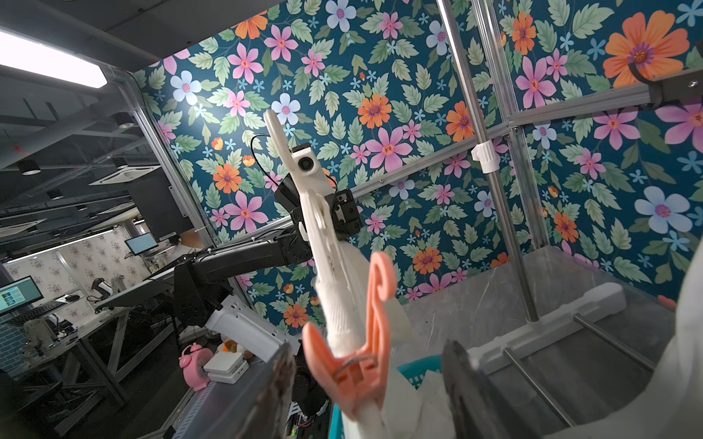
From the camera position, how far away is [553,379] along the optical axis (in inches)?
17.67

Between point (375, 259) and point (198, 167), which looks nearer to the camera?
point (375, 259)

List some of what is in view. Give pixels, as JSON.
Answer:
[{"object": "clothespin", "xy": [357, 365]}]

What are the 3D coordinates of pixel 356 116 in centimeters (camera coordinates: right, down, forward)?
(-1.9, -28.4, 76.5)

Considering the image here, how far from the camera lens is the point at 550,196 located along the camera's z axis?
0.74 m

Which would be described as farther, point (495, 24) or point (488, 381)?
point (495, 24)

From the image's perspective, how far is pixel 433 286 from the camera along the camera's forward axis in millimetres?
897

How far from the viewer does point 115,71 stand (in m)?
0.65

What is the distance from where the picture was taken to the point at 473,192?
821 millimetres

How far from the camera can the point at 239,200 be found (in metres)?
0.84

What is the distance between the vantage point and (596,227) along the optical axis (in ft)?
2.01

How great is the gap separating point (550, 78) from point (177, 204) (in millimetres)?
1183

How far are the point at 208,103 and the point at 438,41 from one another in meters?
0.72

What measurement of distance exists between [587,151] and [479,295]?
0.43 m

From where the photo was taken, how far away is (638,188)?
484mm

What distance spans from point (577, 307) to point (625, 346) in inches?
3.35

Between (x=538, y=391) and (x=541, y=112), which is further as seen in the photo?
(x=541, y=112)

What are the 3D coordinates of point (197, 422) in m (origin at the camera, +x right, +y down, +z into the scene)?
(-0.482, 0.567, 0.719)
